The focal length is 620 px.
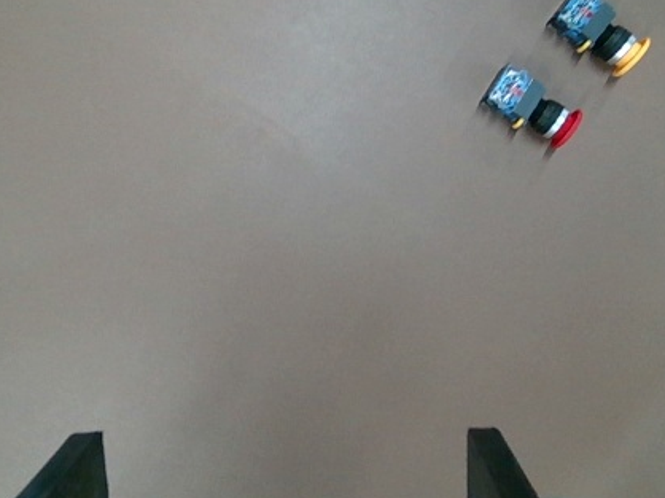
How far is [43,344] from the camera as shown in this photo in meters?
0.526

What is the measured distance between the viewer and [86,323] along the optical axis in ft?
1.726

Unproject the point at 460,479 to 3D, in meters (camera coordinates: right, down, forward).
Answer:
(0.114, 0.205, 0.558)

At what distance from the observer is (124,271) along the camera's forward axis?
1.717 ft

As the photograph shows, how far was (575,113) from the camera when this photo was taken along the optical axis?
1.662 feet

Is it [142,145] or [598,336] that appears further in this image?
[598,336]

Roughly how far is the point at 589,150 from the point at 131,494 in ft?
1.639

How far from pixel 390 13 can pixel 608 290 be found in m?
0.308

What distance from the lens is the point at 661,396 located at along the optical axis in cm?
56.1

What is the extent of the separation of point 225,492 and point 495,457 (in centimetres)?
46.5

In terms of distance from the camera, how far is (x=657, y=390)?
0.560 meters

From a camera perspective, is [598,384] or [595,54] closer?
[595,54]

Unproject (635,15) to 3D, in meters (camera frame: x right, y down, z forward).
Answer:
(0.263, -0.204, 0.524)

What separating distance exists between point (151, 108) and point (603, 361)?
17.79 inches

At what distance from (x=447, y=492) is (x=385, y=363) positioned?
0.130m

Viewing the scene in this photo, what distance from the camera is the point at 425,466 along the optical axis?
0.555m

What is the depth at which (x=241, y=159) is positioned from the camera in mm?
519

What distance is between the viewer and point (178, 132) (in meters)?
0.513

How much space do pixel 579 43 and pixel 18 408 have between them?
0.571 m

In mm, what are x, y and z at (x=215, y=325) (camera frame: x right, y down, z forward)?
(-101, 65, 532)

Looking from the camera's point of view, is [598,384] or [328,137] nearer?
[328,137]
